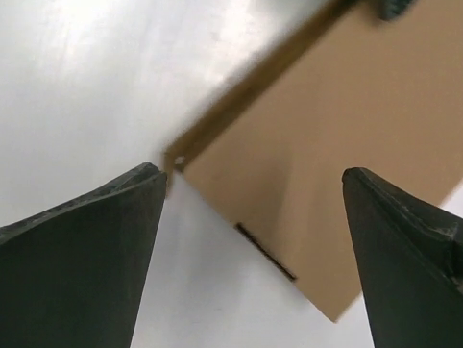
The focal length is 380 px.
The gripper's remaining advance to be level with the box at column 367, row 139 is 0.050 m.
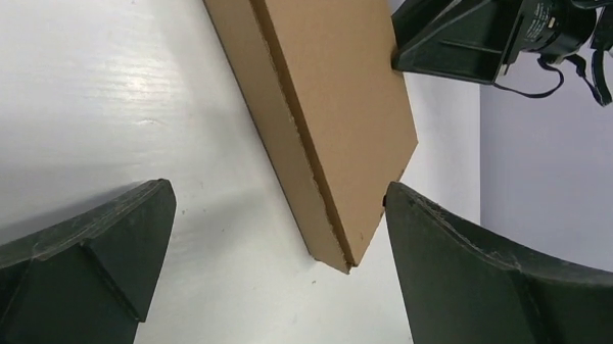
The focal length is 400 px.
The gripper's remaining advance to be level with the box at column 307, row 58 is 0.065 m.
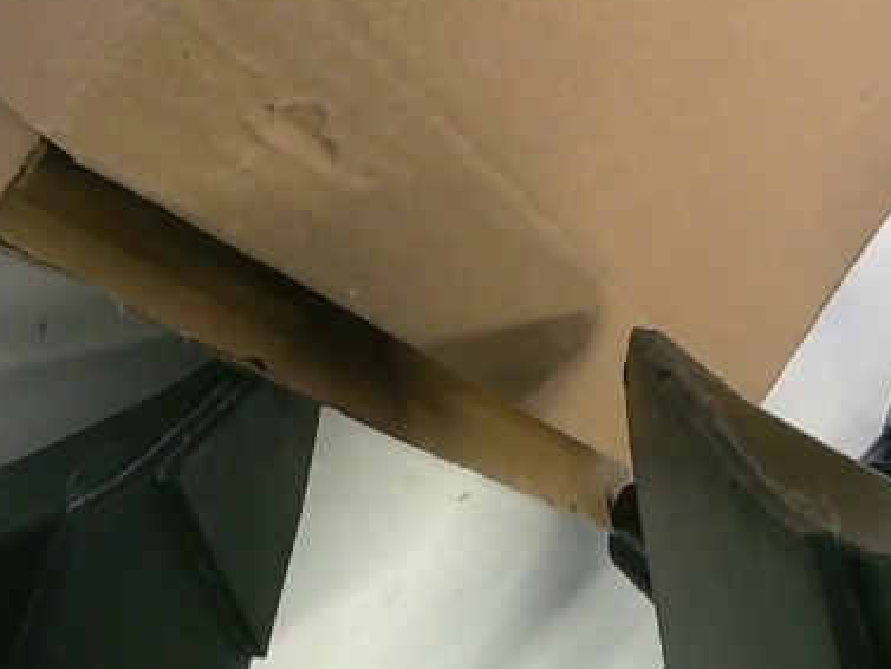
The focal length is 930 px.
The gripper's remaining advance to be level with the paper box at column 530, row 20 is 0.011 m.
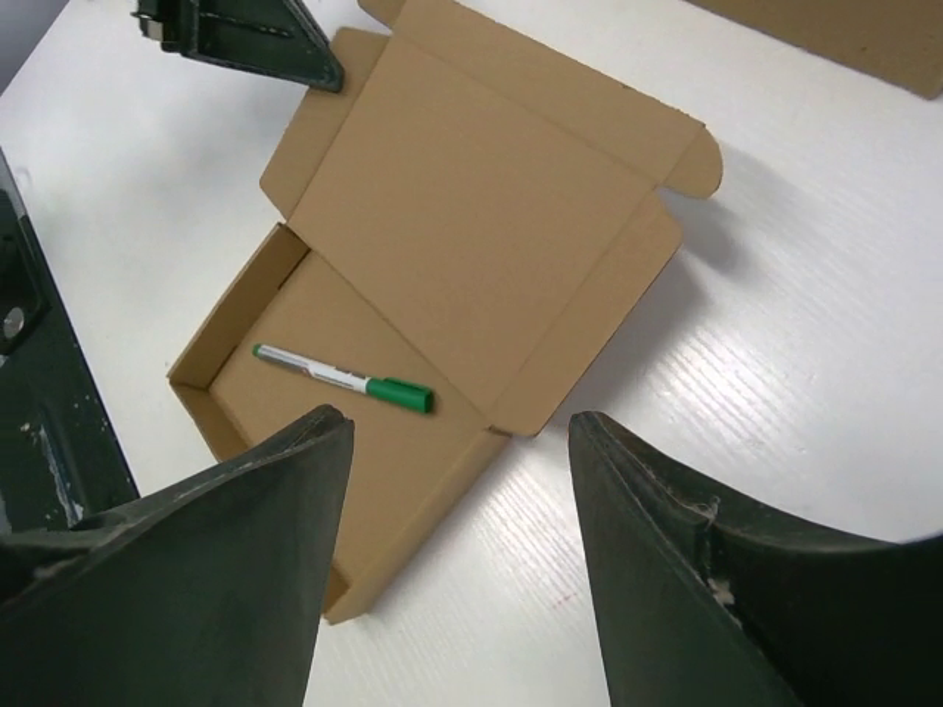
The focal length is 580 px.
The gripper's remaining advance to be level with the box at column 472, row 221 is 0.155 m.
